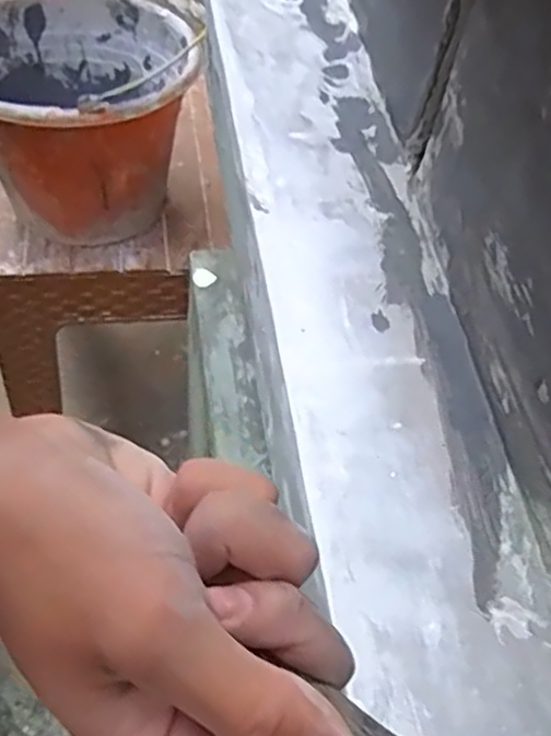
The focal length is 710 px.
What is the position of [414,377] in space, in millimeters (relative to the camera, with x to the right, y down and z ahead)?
(63, 5, 321)

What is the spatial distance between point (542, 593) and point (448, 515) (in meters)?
0.045

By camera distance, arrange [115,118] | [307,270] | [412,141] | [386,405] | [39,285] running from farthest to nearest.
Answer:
[39,285]
[115,118]
[412,141]
[307,270]
[386,405]

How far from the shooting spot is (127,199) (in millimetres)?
870

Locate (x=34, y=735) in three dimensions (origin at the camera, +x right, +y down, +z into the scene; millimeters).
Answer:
(-331, 505, 925)

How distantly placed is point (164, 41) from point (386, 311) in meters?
0.659

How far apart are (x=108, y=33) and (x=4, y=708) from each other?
35.26 inches

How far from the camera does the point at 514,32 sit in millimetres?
289

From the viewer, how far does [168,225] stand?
907 mm

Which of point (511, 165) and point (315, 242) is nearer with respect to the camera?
point (511, 165)

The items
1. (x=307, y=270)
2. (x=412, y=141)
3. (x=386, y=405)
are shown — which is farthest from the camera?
(x=412, y=141)

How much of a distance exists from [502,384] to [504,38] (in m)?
0.138

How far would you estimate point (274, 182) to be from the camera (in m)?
0.386

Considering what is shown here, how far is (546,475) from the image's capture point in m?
0.270

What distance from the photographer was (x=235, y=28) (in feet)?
1.533

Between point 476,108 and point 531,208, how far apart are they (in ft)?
0.231

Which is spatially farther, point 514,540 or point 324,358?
point 324,358

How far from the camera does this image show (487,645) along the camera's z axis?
25.1 centimetres

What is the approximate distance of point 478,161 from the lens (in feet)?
1.050

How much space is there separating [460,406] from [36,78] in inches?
30.85

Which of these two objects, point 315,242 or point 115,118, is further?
point 115,118

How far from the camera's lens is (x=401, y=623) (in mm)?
253

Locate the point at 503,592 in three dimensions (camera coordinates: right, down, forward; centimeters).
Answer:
(8.8, 8.6, 26.5)
